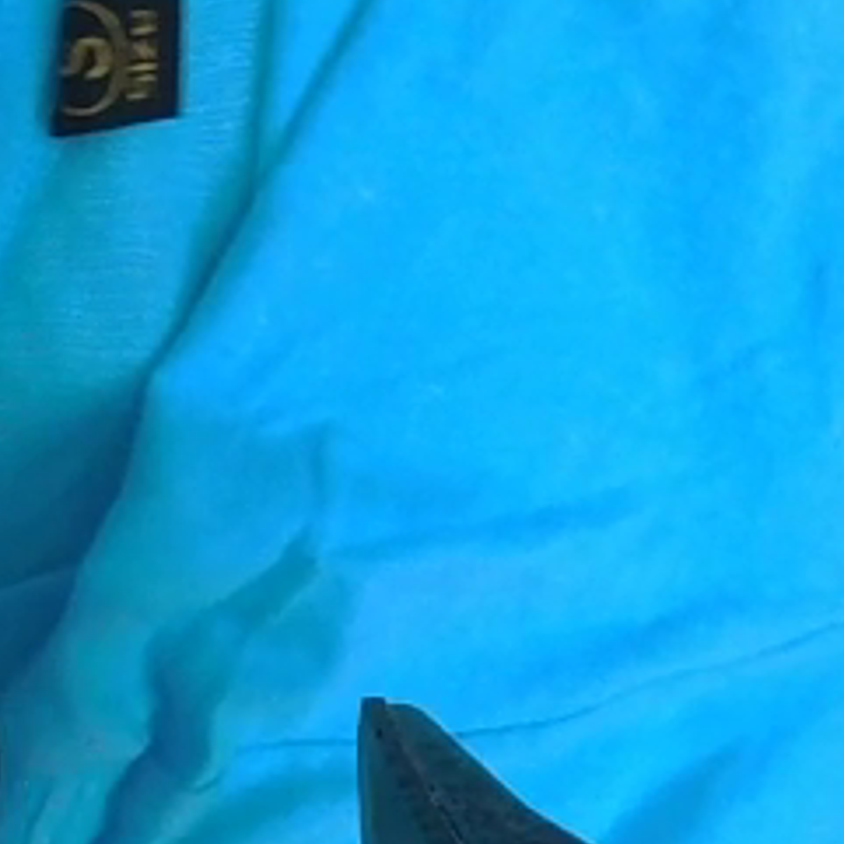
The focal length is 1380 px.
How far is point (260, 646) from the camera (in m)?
0.185
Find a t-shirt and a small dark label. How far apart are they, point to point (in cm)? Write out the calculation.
T-shirt: at (663, 327), depth ~ 20.8 cm
Small dark label: at (120, 50), depth ~ 16.1 cm
Offset in the image plane ~ 8.3 cm
Depth offset = 20.8 - 16.1 = 4.7 cm
Distance = sqrt(offset in the image plane**2 + depth offset**2) = sqrt(8.3**2 + 4.7**2) = 9.5 cm
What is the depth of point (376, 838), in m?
0.134
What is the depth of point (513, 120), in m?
0.187
